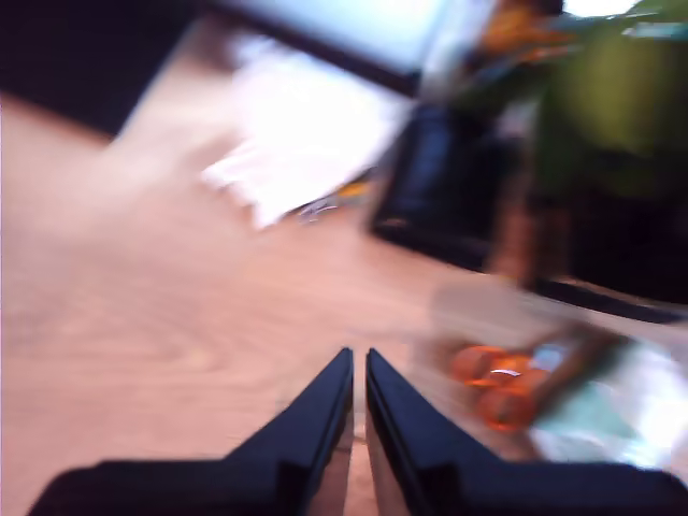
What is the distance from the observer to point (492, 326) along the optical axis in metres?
0.340

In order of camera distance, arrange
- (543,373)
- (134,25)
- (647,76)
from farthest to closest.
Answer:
(134,25) > (543,373) > (647,76)

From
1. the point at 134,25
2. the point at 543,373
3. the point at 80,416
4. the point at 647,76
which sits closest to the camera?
the point at 647,76

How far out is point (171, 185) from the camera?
33.8cm

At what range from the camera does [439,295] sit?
34.2cm

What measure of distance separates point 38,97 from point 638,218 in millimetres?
435

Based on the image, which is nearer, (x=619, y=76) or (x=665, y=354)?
(x=619, y=76)

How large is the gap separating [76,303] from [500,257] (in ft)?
0.936

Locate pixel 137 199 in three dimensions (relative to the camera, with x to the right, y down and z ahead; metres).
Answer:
(-0.144, -0.040, 0.331)

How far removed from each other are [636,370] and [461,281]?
0.415 ft

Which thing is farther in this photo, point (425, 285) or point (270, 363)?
point (425, 285)

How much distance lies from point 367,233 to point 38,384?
0.223 metres

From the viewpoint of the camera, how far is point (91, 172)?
0.332m

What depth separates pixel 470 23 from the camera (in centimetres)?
35.9

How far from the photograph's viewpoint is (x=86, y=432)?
282 mm

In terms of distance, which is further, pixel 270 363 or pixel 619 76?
pixel 270 363

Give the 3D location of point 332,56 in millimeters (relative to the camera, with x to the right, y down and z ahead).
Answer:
(-9, -102, 248)

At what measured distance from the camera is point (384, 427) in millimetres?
94

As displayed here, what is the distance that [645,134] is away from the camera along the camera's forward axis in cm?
20.8

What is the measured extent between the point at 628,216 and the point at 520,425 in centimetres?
17.5

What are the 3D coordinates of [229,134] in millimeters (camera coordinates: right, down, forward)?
(-88, -90, 357)

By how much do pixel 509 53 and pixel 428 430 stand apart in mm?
282

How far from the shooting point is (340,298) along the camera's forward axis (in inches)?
13.00
